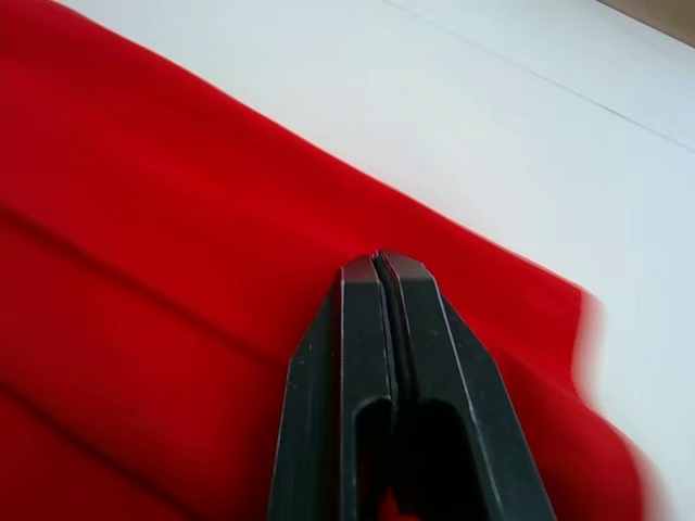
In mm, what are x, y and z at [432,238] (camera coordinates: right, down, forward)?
(22, -5, 112)

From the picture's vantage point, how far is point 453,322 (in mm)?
65

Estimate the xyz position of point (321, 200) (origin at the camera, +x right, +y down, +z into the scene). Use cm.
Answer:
(-0.7, -1.5, 11.1)

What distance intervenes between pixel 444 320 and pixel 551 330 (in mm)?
48

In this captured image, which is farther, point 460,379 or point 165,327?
point 165,327

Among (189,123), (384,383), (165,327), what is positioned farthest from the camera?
(189,123)

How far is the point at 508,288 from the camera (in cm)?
10.6

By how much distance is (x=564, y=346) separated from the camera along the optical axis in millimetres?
95

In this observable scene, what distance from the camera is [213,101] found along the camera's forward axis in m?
0.122

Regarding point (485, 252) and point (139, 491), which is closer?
point (139, 491)

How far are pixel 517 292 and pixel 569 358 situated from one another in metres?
0.021

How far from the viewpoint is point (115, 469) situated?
0.071 metres

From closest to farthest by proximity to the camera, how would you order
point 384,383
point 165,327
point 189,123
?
point 384,383, point 165,327, point 189,123

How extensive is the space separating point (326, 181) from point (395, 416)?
0.235ft

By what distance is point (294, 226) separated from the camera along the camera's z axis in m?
0.105

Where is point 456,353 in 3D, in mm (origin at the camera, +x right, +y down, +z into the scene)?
(15, 14, 61)

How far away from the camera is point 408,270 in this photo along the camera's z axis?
7.5 cm

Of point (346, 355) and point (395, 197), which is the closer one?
point (346, 355)

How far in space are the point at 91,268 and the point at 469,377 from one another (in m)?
0.079

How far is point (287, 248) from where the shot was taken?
100 mm

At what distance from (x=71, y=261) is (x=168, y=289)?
22mm

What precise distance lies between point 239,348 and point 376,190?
5.6 centimetres

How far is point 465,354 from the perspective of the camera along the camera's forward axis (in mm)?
61
